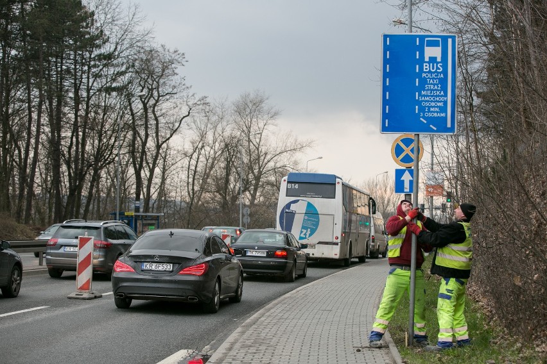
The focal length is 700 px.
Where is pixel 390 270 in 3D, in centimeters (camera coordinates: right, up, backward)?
(145, -109, -866)

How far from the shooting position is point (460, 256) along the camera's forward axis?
8.09 meters

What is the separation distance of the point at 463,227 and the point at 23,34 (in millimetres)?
35478

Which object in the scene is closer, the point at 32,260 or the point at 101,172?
the point at 32,260

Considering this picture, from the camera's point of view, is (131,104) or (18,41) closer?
(18,41)

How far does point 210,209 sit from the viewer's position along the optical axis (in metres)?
77.4

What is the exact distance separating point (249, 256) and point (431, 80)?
13.0 m

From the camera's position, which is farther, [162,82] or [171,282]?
[162,82]

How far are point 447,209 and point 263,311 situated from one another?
5870mm

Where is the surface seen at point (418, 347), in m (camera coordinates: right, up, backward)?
(1.74, -1.98, -8.41)

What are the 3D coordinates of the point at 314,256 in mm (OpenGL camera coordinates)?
(1685, -3043, -28547)

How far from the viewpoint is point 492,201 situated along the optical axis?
854 centimetres

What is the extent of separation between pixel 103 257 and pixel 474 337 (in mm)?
12258

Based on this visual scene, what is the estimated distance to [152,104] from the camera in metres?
53.2

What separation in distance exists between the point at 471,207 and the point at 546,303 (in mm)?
1313

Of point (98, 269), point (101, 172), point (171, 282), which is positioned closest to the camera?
point (171, 282)

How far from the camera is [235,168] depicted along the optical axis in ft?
238

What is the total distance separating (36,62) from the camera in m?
40.8

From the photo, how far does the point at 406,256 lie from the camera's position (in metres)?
8.54

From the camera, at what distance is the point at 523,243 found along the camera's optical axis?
7.24 metres

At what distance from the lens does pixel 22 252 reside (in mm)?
22703

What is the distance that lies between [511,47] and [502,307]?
13.9 feet

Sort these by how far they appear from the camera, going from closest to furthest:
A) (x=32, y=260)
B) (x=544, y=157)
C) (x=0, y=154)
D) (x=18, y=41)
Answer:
(x=544, y=157), (x=32, y=260), (x=18, y=41), (x=0, y=154)
